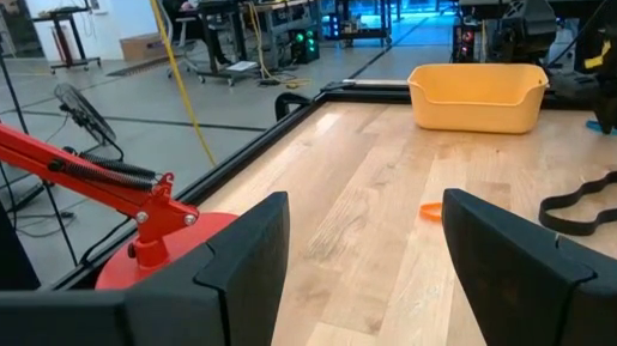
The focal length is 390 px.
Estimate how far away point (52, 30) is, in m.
5.05
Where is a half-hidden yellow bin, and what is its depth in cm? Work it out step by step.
Location: (485, 105)
Opposite edges: (411, 98), (542, 98)
Size in pixels = 542 - 411 = 131 px
Real size: about 18.5 cm
Depth = focal length * real size / size in pixels = 390 * 18.5 / 131 = 55.1 cm
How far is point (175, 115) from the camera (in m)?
3.63
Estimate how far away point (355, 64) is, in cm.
450.8
